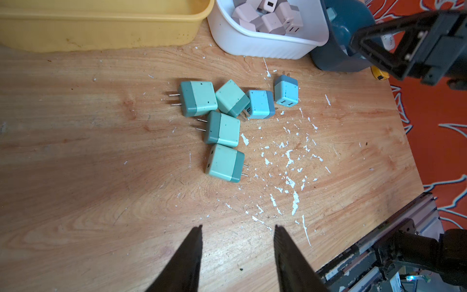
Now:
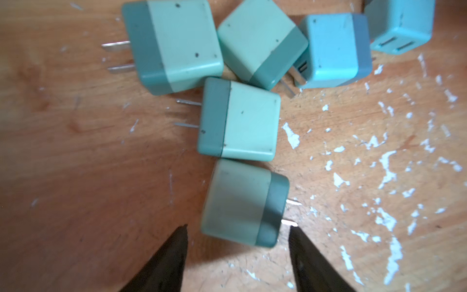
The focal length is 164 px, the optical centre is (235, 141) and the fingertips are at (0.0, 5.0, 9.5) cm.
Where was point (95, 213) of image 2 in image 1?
[154, 169]
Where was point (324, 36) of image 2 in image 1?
[256, 98]
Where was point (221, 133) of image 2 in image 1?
[217, 132]
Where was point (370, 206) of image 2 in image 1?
[282, 175]
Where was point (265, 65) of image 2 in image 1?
[234, 108]
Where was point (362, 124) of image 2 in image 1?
[276, 136]
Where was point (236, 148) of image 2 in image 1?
[223, 139]
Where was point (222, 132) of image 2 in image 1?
[218, 132]
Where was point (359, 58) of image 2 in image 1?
[269, 107]
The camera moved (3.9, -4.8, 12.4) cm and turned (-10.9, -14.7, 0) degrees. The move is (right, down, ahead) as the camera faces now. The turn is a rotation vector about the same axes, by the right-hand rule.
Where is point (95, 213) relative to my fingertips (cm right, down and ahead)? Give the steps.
Match in image 1: (154, 169)
Lens distortion: small
With the camera's turn undone = (154, 169) rotated by (10.9, 14.7, 0) degrees = (202, 136)
Parallax in x = 202 − 95 = 107 px
Pixels from centre = 202 − 235 = -33 px
Depth = (focal length × move right − pixels from centre × move ahead) ÷ parallax = (164 × 3.9 − (-33) × 12.4) ÷ 107 = (639.6 − (-409.2)) ÷ 107 = 1048.8 ÷ 107 = 9.8 cm
Right of the camera ≈ -8.4 cm
Down from the camera ≈ 4.0 cm
Offset = (right, down, depth) − fingertips = (-8.4, 4.0, 9.8) − (0.0, 5.0, 9.5) = (-8.4, -1.0, 0.3) cm
Would closing now pinch that exact spot? no
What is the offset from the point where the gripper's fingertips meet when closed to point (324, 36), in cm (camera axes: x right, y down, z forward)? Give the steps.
Match in image 1: (256, 98)
Lens distortion: small
With the camera's turn undone = (256, 98) rotated by (10.9, 14.7, 0) degrees = (305, 58)
Parallax in y = 58 − 36 = 22 px
Pixels from centre = 58 − 141 = -83 px
Depth = (focal length × move down − pixels from centre × move ahead) ÷ parallax = (164 × (-4.8) − (-83) × 12.4) ÷ 22 = (-787.2 − (-1029.2)) ÷ 22 = 242 ÷ 22 = 11.0 cm
Right of the camera ≈ 5.9 cm
Down from the camera ≈ -6.6 cm
Offset = (right, down, depth) − fingertips = (5.9, -6.6, 11.0) − (0.0, 5.0, 9.5) = (5.9, -11.6, 1.5) cm
Would closing now pinch that exact spot? no
